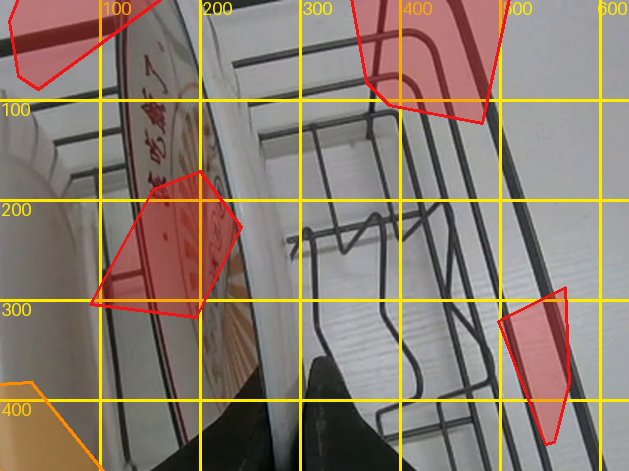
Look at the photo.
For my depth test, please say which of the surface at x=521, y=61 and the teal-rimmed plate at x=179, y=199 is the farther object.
surface at x=521, y=61
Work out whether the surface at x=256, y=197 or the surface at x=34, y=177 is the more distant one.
surface at x=34, y=177
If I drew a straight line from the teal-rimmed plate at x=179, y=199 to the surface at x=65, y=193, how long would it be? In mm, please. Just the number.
42
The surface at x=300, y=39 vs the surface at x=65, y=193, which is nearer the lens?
surface at x=65, y=193
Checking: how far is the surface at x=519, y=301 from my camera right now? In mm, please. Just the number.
355
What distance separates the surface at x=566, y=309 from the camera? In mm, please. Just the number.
352
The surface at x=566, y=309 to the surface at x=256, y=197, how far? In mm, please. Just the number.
287
